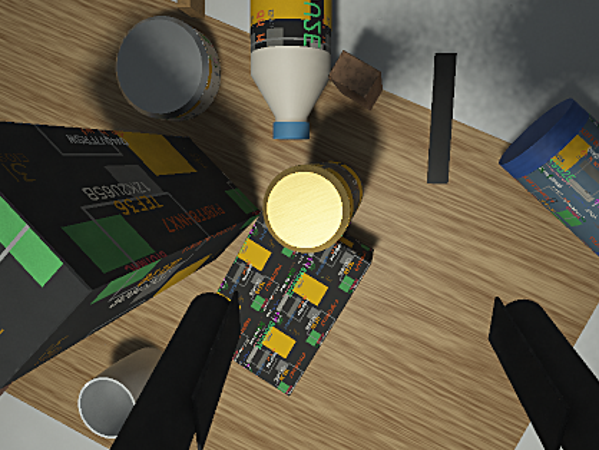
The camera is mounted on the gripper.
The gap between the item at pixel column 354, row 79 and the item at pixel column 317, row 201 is 5.0 centimetres.
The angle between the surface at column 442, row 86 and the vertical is 90°.
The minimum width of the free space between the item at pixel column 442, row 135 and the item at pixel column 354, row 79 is 4.1 centimetres.
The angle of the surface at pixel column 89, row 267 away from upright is 0°.
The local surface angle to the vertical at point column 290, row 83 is 57°.
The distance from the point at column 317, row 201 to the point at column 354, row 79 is 9.2 centimetres.
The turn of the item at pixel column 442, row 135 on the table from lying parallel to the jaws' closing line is 89°.
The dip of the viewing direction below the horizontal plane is 75°.
